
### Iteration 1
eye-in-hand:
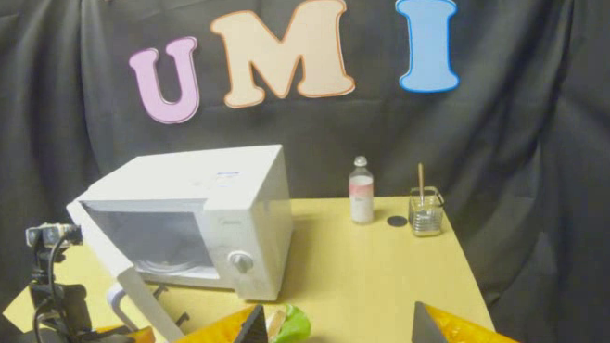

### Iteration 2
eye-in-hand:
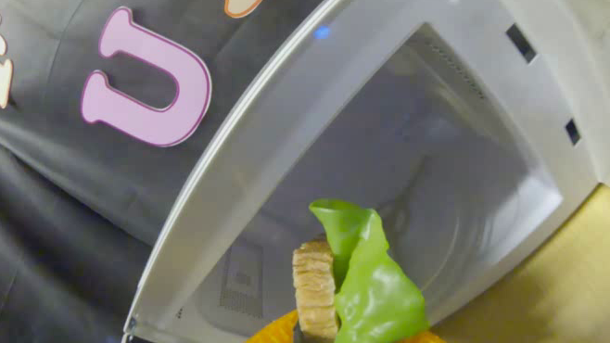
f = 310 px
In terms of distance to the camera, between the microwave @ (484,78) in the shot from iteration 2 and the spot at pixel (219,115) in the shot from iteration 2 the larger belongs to the spot at pixel (219,115) in the shot from iteration 2.
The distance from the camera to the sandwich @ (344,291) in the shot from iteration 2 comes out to eleven centimetres.
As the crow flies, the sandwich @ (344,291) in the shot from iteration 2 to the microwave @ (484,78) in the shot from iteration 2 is thirteen centimetres.
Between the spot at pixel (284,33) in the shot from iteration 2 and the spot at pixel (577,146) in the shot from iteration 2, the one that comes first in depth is the spot at pixel (577,146) in the shot from iteration 2.
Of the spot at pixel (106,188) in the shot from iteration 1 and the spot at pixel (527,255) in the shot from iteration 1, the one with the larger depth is the spot at pixel (527,255) in the shot from iteration 1.
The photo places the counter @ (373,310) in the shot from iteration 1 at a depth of forty-eight centimetres.
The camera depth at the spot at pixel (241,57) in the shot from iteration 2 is forty-nine centimetres.
